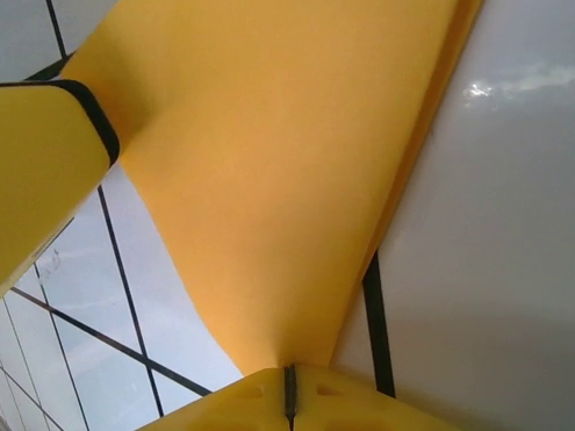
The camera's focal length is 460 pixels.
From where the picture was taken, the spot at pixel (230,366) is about 12.0cm away.
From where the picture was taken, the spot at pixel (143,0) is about 8.5cm away.
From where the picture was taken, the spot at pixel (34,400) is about 33.4cm away.
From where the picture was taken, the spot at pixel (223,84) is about 8.3cm away.
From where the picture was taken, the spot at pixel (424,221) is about 6.9cm away.
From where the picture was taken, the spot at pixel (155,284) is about 13.7cm away.
